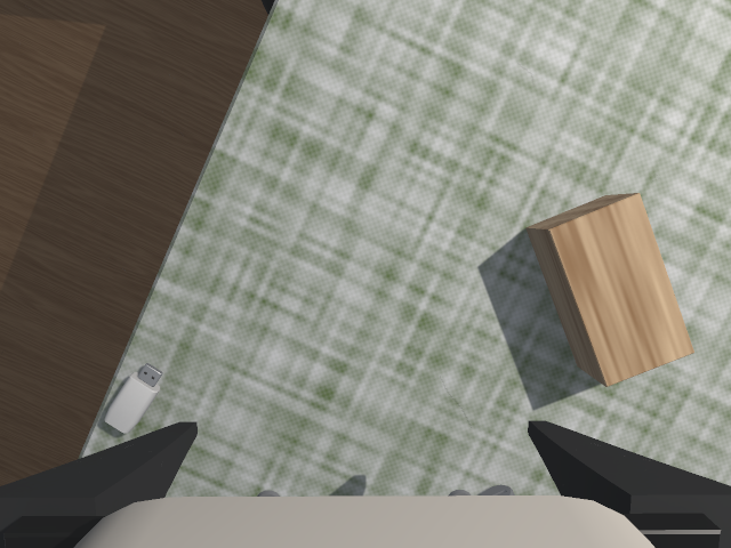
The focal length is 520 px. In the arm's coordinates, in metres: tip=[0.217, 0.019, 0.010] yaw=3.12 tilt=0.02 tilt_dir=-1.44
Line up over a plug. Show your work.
Plug: at (134, 399)
Where the gripper would land: (363, 365)
Offset right in the image ≈ -0.096 m
Offset up in the image ≈ -0.012 m
Image right, in the arm's axes = (cos(yaw), sin(yaw)) = (cos(3.12), sin(3.12)) = (-1.000, 0.022)
Image up, in the arm's axes = (-sin(yaw), cos(yaw)) = (-0.022, -1.000)
Move = offset right · image right + offset up · image up = -0.096 · (-1.000, 0.022) + (-0.012) · (-0.022, -1.000) = (0.096, 0.010) m
New position = tip + move = (0.217, 0.019) + (0.096, 0.010) = (0.313, 0.029) m
Length of the move = √(0.096² + 0.010²) = 0.097 m
Already lined up (within 0.02 m)? 0.097 ≥ 0.02, so no
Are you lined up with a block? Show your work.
Block: at (611, 288)
Where the gripper would land: (363, 365)
Offset right in the image ≈ 0.092 m
Offset up in the image ≈ 0.037 m
Image right, in the arm's axes = (cos(yaw), sin(yaw)) = (cos(3.12), sin(3.12)) = (-1.000, 0.022)
Image up, in the arm's axes = (-sin(yaw), cos(yaw)) = (-0.022, -1.000)
Move = offset right · image right + offset up · image up = 0.092 · (-1.000, 0.022) + 0.037 · (-0.022, -1.000) = (-0.093, -0.035) m
New position = tip + move = (0.217, 0.019) + (-0.093, -0.035) = (0.124, -0.016) m
Length of the move = √((-0.093)² + (-0.035)²) = 0.099 m
Lined up (within 0.02 m)? 0.099 ≥ 0.02, so no
